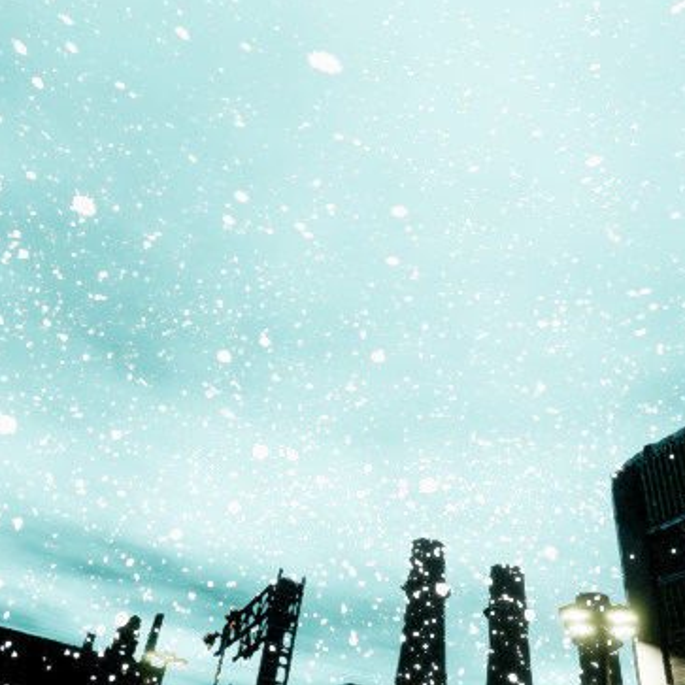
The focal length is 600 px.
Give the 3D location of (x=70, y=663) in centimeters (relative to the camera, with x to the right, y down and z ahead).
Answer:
(-1949, 2304, 4010)

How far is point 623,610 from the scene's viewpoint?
1800cm

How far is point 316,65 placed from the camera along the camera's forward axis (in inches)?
59.7

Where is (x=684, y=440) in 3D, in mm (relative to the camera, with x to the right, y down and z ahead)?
(10737, 3252, 19894)

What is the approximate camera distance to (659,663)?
1726 cm

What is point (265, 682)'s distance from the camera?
16432 mm

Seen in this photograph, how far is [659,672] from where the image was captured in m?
17.1

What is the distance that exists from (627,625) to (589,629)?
116 cm

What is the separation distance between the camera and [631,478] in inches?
831

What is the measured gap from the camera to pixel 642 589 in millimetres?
18816

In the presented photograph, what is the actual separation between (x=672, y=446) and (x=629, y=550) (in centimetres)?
364

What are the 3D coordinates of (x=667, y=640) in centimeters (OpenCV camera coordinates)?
(927, 870, 1757)

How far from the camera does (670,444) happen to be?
2013 cm

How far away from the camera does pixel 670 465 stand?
2004 cm
